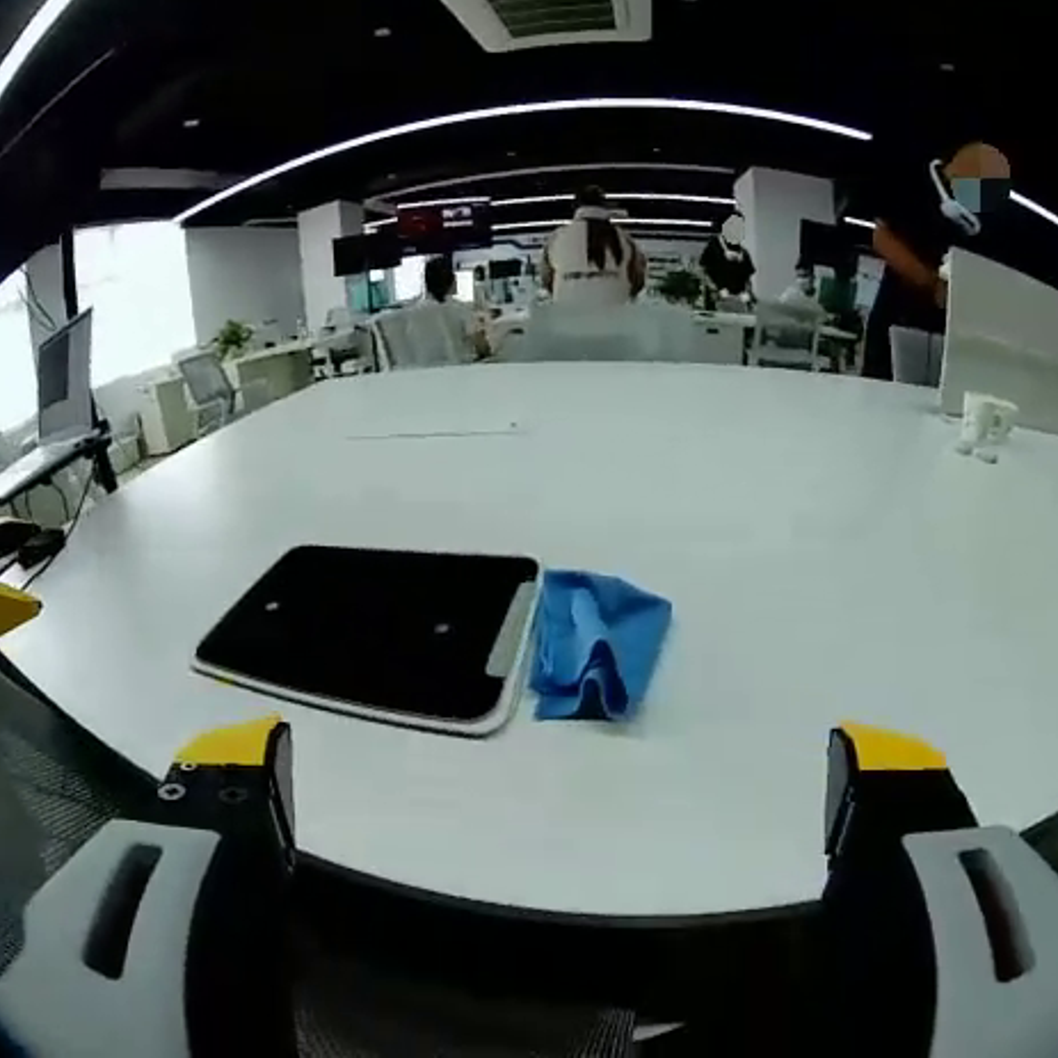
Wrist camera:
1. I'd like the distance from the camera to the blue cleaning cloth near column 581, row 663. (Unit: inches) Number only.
9.4
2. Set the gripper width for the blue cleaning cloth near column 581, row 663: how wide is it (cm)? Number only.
7.1
